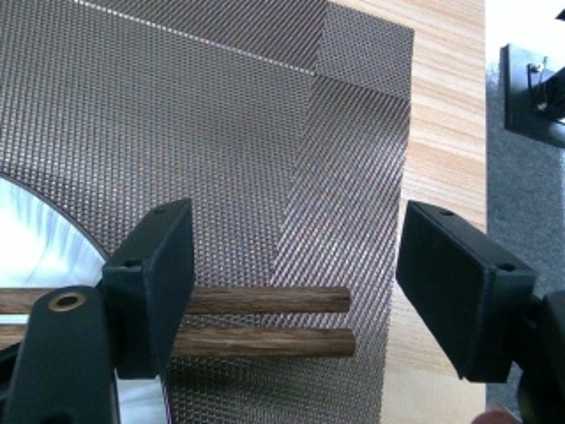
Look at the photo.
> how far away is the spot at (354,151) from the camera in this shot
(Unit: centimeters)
17.6 cm
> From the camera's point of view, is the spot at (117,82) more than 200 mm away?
nope
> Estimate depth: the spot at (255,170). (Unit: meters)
0.162 m
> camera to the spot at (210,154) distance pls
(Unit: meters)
0.159 m
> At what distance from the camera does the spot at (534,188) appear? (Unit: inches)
39.7 in
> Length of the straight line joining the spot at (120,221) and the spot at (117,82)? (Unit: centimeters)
6.3 cm
